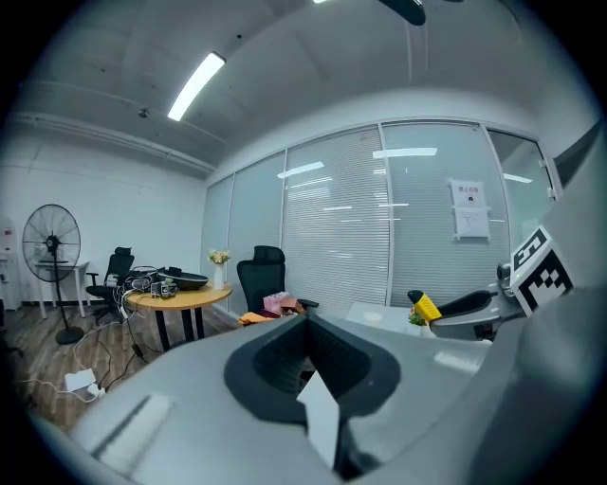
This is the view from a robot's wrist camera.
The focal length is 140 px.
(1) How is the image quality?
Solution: It's a wide fisheye view with dark corners, lit by ceiling lights and a little soft in the detail.
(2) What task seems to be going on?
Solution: A gripper seems to be holding a thin white piece in an office, though the exact task isn't clear.
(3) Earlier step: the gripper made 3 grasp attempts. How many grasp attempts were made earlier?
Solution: The gripper made 3 grasp attempts.
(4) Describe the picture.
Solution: A fisheye view over a grey gripper shows an office with a standing fan, black office chairs, a round wooden table with flowers and cables, and a glass partition with blinds.
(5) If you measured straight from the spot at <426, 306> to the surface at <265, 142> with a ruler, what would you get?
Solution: 7.6 ft
